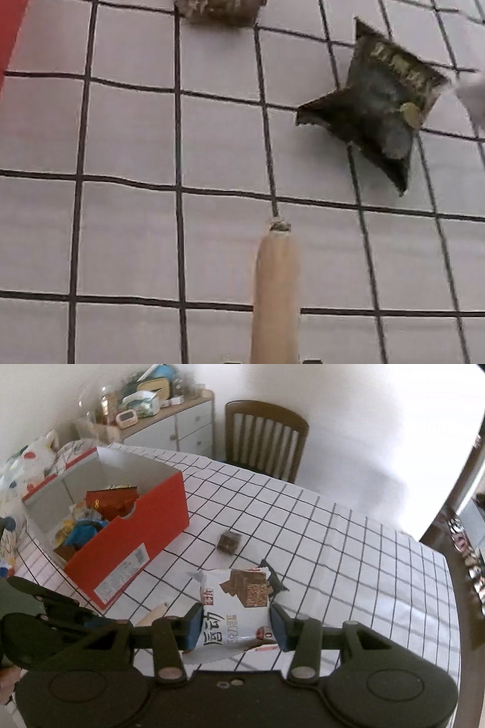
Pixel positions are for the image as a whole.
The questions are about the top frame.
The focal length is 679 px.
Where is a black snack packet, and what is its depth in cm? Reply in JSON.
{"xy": [380, 110], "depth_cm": 26.5}
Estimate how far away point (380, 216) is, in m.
0.273
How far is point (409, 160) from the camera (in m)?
0.281
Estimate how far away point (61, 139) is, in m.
0.239
